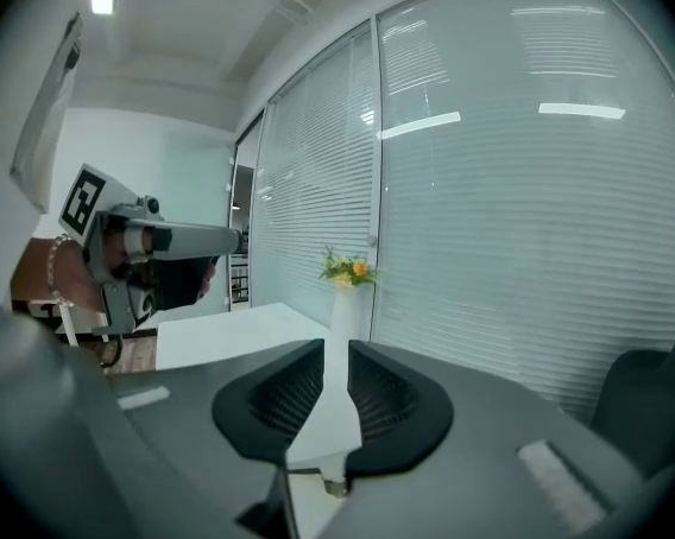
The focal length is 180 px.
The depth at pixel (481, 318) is 375 mm.
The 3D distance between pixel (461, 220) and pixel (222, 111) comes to 2962 mm.
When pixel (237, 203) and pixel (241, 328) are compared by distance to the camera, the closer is pixel (241, 328).
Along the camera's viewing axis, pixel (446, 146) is 380 mm out.
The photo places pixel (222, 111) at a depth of 1605 mm.
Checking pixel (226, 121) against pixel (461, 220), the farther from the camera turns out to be pixel (226, 121).
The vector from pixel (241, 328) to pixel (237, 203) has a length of 2225 mm.
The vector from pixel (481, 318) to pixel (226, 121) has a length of 3065 mm.
